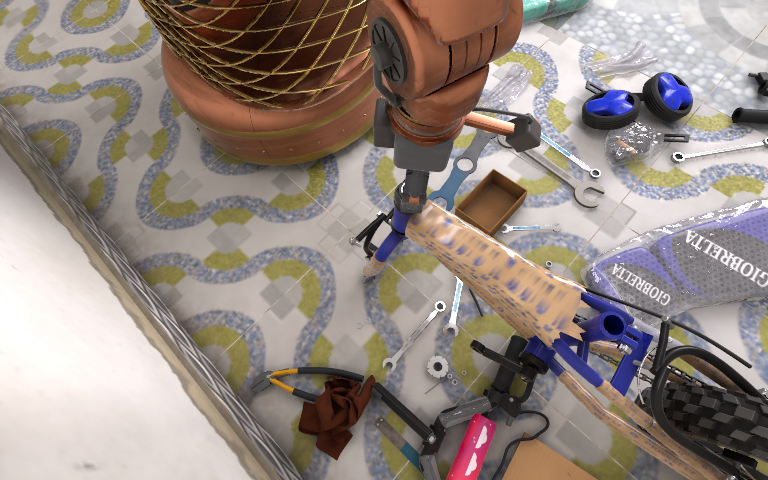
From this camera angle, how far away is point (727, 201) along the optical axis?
833 mm

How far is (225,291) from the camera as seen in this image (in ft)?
2.784

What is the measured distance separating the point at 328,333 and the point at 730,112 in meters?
1.056

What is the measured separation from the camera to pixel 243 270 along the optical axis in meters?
0.865

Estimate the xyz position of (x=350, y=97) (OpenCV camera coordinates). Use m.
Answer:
(-0.071, -0.303, 0.832)

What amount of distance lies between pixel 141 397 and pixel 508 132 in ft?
1.781

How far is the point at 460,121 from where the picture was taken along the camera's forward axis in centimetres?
33.7

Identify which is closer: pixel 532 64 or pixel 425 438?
pixel 425 438

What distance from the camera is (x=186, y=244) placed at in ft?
2.961

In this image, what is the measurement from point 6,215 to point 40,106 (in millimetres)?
728

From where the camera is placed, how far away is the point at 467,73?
26.8cm

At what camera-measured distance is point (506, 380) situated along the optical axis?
0.695m

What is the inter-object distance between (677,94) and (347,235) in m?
0.809

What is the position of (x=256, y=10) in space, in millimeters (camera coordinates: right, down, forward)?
(-294, -529, 902)

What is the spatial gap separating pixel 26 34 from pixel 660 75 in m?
1.838

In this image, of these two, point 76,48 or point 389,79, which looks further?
point 76,48

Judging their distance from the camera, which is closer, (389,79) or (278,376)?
(389,79)

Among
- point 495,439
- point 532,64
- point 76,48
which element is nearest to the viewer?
point 495,439

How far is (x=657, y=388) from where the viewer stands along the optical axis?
1.499ft

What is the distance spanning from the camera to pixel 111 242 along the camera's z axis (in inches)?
35.60

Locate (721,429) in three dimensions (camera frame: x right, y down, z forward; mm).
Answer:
(383, 215, 443)

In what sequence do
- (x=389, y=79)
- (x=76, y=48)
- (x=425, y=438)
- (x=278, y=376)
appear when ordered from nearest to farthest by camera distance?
(x=389, y=79)
(x=425, y=438)
(x=278, y=376)
(x=76, y=48)

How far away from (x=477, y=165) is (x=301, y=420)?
663 mm
